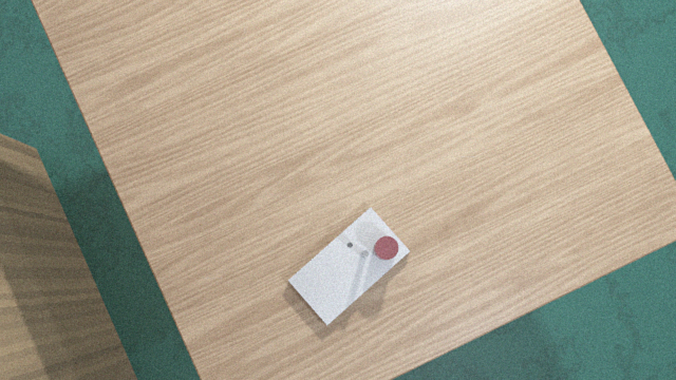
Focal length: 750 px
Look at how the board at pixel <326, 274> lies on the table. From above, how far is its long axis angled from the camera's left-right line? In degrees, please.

about 42°

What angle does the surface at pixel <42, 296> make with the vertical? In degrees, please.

about 0°

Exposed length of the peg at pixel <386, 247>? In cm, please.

about 4 centimetres

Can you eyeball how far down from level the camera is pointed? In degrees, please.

about 84°

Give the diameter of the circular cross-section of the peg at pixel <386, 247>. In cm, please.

about 3 centimetres

